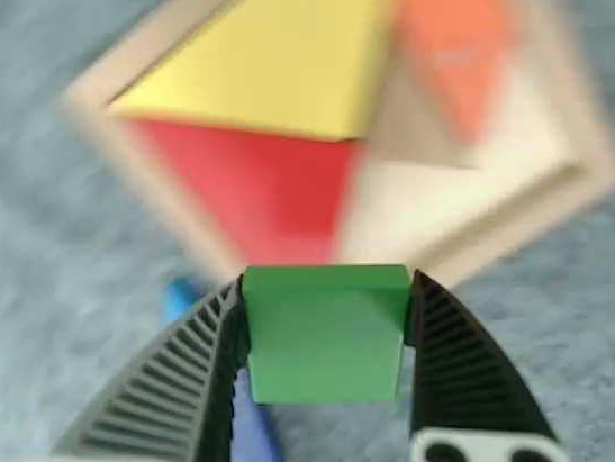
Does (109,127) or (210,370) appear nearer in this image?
(210,370)

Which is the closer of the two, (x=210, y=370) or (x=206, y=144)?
(x=210, y=370)

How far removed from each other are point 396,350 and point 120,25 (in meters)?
0.10

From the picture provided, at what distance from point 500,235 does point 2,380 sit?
0.18 meters

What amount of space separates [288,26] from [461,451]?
98mm

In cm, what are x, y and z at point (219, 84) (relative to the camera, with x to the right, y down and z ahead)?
(-2.3, -3.8, 13.2)

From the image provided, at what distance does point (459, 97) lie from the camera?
0.13 metres

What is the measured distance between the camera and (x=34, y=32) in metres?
0.12

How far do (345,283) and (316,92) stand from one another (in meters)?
0.05

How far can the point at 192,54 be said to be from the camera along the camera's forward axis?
0.13 m

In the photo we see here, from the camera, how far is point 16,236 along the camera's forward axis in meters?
0.16

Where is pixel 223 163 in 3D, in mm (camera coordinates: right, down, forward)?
(-24, -19, 144)

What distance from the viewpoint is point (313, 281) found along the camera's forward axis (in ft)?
0.37

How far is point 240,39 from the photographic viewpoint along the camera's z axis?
0.12m

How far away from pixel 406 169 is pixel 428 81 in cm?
2.5

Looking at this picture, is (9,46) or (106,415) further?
(9,46)

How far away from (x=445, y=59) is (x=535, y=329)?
10.1 centimetres

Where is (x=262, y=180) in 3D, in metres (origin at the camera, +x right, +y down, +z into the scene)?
(-0.013, -0.015, 0.146)

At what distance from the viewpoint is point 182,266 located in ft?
0.54

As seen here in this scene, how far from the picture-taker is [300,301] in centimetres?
11.4

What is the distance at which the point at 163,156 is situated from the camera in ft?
0.47
